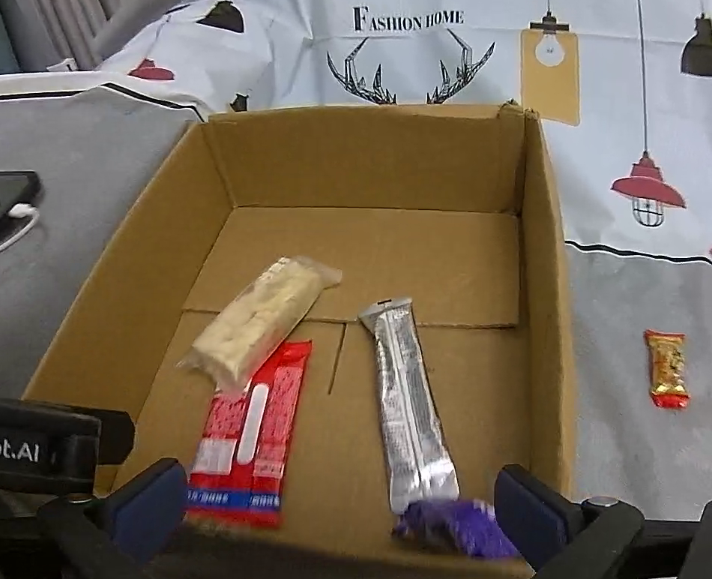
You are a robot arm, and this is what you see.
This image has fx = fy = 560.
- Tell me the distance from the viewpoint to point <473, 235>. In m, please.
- 0.45 meters
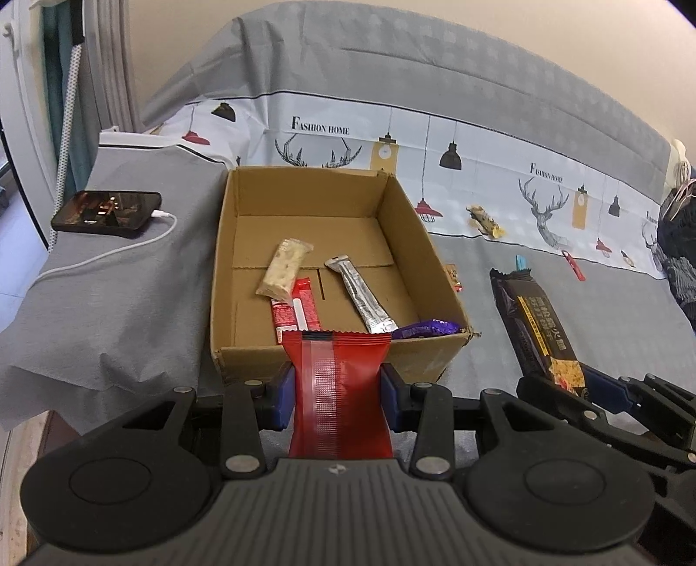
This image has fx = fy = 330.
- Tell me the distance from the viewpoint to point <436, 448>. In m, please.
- 0.06 meters
